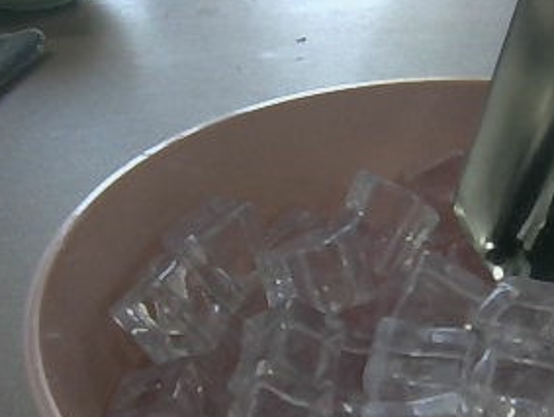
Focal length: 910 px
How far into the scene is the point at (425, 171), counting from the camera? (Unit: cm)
around 28.3 cm

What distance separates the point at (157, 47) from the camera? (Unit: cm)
around 59.1 cm

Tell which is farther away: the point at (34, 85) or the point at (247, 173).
the point at (34, 85)

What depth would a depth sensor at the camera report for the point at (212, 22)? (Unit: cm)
around 62.7 cm

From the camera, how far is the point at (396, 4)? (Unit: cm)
around 64.6 cm

